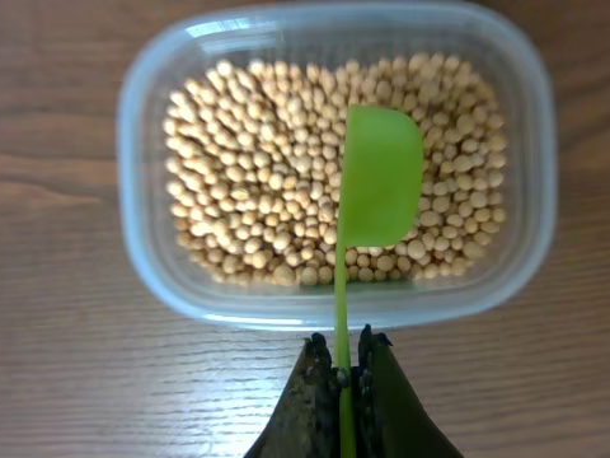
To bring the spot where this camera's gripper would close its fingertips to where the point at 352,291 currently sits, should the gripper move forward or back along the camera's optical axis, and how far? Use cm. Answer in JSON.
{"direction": "forward", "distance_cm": 6.7}

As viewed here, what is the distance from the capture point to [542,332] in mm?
215

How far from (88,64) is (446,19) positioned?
19.2 cm

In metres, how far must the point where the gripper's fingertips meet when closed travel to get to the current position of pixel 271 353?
0.142

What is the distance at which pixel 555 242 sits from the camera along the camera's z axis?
21.3 centimetres

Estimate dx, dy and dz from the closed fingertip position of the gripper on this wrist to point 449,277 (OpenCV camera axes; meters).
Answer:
(0.053, -0.014, 0.070)

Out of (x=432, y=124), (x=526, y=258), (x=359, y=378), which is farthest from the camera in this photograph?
(x=432, y=124)

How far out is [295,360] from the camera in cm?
22.9

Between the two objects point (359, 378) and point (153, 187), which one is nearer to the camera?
point (359, 378)

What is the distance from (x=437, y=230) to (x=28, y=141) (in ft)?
0.741

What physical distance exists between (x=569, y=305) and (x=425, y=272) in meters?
0.105

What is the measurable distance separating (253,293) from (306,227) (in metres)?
0.036

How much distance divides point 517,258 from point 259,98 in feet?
0.397

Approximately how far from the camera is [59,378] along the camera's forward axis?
0.242 m

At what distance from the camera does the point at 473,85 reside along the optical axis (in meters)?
0.162

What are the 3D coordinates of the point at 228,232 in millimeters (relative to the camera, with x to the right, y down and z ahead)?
(-32, 1, 177)

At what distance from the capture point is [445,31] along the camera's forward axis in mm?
151

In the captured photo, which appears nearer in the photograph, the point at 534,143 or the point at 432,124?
the point at 534,143

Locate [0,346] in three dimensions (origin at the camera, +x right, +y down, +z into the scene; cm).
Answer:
(-17.2, 6.7, 24.4)

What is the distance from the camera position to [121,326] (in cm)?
23.7

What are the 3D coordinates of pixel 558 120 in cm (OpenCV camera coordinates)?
(13.6, -5.8, 21.0)

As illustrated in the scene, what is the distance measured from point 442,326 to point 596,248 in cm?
9.3

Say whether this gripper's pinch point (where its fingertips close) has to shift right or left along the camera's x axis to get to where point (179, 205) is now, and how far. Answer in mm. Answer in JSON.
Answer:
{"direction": "left", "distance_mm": 58}

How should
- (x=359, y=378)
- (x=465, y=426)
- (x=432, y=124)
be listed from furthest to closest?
(x=465, y=426) → (x=432, y=124) → (x=359, y=378)

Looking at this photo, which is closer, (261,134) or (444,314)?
(444,314)

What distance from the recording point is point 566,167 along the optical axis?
0.691ft

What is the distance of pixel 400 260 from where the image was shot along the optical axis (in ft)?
0.563
